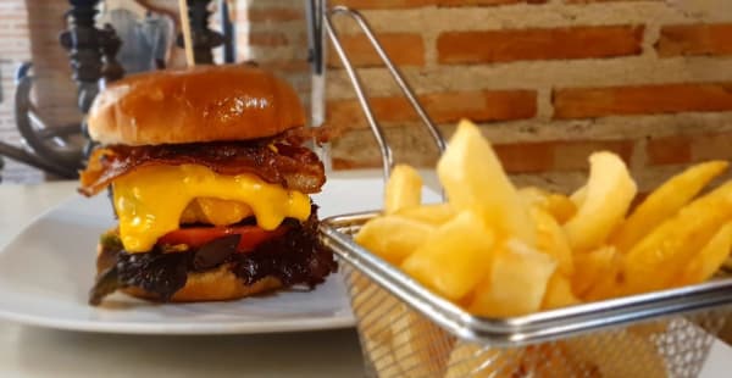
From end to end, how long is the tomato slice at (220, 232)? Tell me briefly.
2.5 inches.
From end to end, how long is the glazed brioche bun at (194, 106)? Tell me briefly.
4.1 inches.
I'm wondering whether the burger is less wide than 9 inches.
Yes.
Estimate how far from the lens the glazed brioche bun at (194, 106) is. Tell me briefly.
23.4 inches, roughly.
